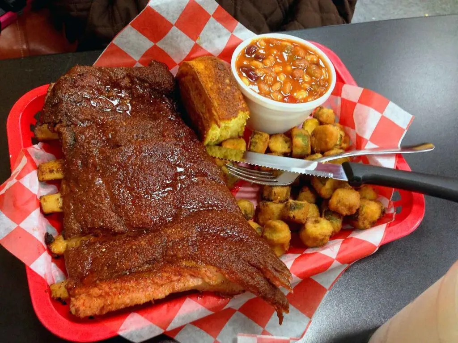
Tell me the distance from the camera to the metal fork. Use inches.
The depth is 17.0 in.
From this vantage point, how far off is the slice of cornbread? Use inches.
Looks like 16.4 in.
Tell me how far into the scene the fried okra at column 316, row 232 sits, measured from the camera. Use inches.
I'd estimate 15.6 in.
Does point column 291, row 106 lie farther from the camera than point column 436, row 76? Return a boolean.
False
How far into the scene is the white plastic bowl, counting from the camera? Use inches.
Close to 16.9 in.
